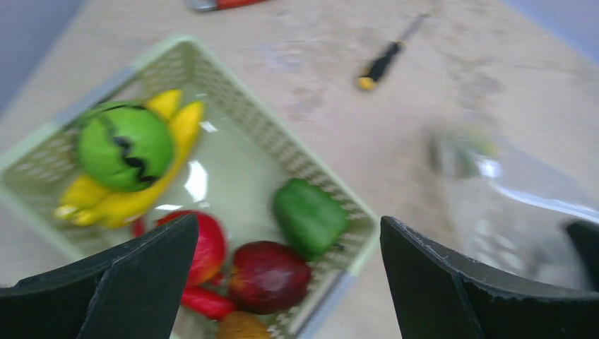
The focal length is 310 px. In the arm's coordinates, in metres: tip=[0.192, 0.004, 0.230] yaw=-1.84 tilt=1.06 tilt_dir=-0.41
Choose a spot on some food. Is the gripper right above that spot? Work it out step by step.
Food: at (268, 277)
Where the gripper would land: (249, 229)
Offset right in the image ≈ 0.015 m
Offset up in the image ≈ -0.046 m
Image right, in the arm's axes = (cos(yaw), sin(yaw)) = (cos(-1.84), sin(-1.84)) = (-0.266, -0.964)
Image up, in the arm's axes = (-sin(yaw), cos(yaw)) = (0.964, -0.266)
Move = offset right * image right + offset up * image up = 0.015 * (-0.266, -0.964) + (-0.046) * (0.964, -0.266) = (-0.048, -0.002) m
New position = tip + move = (0.192, 0.004) + (-0.048, -0.002) = (0.144, 0.002) m
Distance to move = sqrt((-0.048)^2 + (-0.002)^2) = 0.048 m
Lined up (within 0.02 m)? 0.048 >= 0.02, so no
